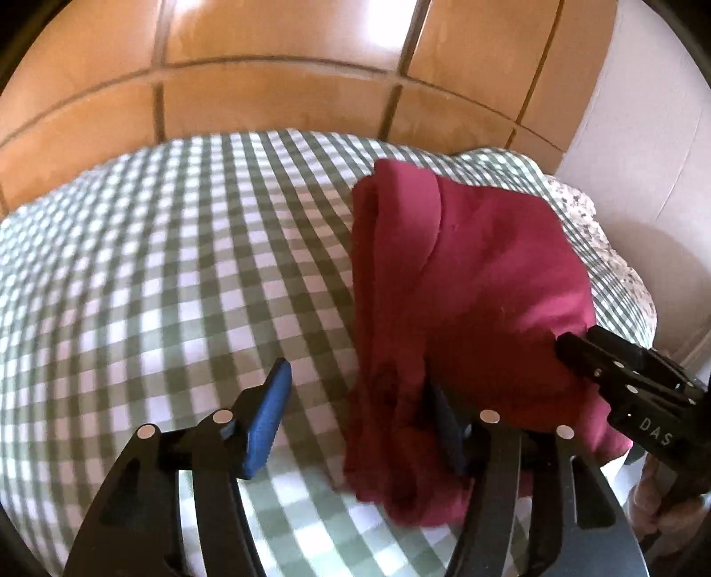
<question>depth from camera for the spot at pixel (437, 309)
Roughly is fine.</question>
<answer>15 centimeters</answer>
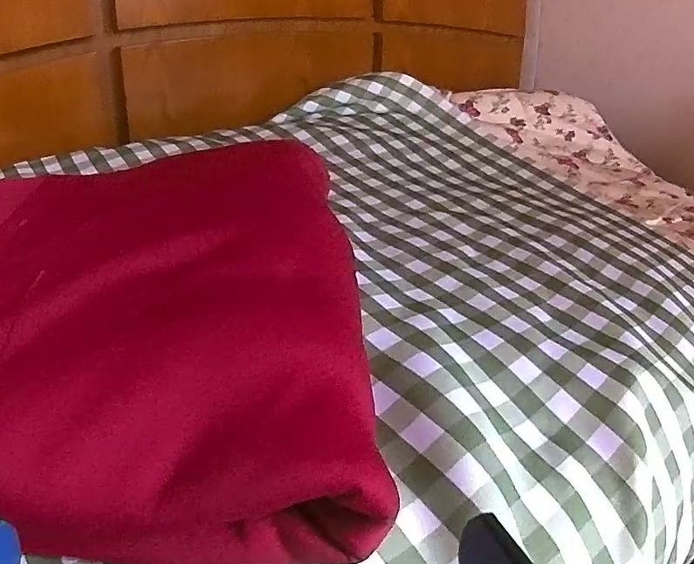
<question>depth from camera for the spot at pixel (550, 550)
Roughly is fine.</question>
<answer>18 centimeters</answer>
